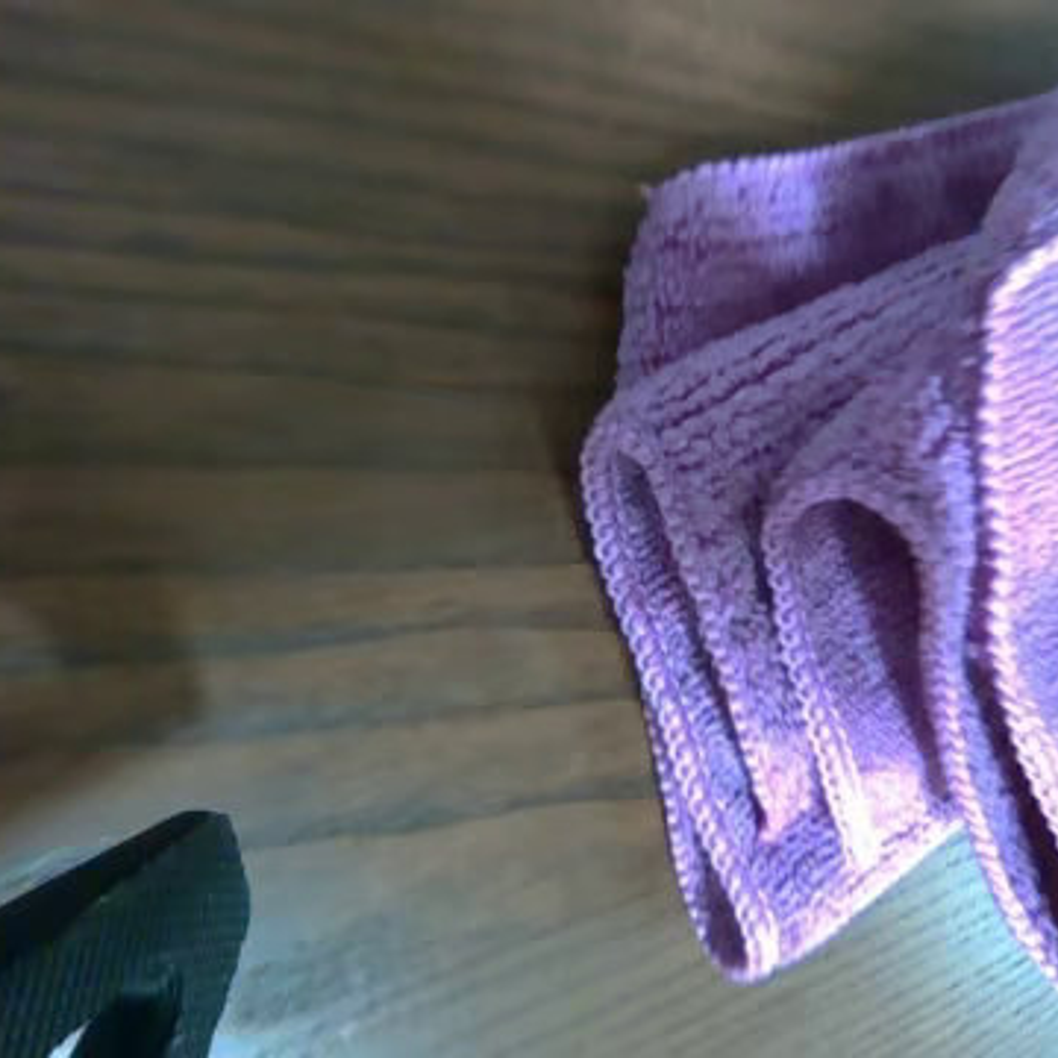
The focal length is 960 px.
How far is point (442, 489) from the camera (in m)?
0.128
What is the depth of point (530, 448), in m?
0.135
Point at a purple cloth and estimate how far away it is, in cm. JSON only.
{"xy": [941, 468], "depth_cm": 12.1}
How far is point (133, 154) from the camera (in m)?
0.105
